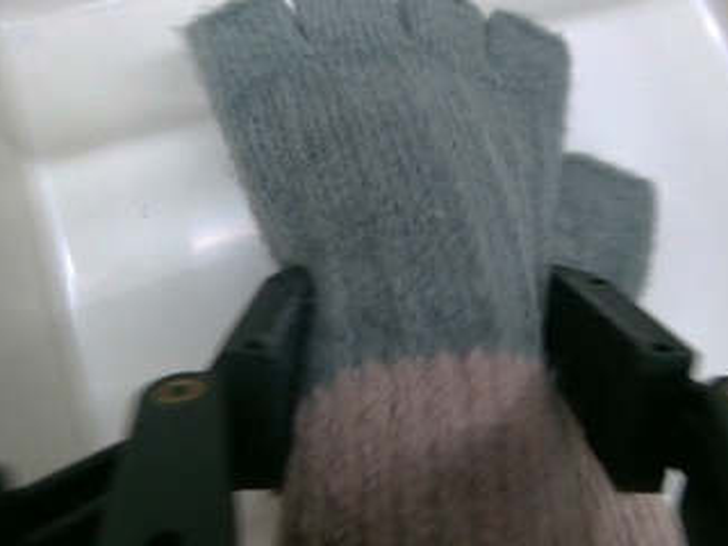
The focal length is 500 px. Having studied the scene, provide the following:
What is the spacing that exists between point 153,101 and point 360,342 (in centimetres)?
10.4

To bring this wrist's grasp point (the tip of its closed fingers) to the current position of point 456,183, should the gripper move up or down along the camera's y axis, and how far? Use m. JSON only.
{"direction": "up", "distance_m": 0.024}

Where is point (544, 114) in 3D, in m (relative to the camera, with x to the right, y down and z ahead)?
(0.039, -0.034, 0.104)

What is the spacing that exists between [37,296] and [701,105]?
19.7 centimetres

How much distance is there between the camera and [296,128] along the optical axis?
0.308ft

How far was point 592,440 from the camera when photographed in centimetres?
7.7

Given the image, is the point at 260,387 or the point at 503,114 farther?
the point at 503,114

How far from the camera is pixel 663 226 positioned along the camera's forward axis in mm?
137

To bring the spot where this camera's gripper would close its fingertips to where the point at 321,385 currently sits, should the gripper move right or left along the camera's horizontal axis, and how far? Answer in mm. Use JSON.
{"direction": "left", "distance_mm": 22}

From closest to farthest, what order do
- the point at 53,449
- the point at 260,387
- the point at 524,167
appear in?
the point at 260,387, the point at 524,167, the point at 53,449

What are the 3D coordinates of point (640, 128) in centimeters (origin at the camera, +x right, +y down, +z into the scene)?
(8.2, -4.3, 14.2)

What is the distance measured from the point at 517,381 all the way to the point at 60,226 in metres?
0.126

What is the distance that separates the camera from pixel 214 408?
0.062m

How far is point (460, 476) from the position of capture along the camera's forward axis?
0.076 metres

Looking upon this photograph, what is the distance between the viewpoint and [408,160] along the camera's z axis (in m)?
0.090

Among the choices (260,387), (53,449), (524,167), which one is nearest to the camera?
(260,387)

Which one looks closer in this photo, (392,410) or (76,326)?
(392,410)

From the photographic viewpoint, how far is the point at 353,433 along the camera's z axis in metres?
0.078

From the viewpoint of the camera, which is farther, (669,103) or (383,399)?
(669,103)

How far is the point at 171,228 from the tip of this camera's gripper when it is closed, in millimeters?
75

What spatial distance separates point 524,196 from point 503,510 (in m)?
0.056

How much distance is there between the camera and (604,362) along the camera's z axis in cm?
7.4

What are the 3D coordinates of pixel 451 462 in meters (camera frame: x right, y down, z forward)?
(0.014, 0.030, 0.076)

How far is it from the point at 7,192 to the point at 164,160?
40mm

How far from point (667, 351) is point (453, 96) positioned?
0.196 ft

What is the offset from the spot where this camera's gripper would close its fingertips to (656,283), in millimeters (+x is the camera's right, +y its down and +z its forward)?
(67, -5, 21)

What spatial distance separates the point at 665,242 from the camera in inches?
5.35
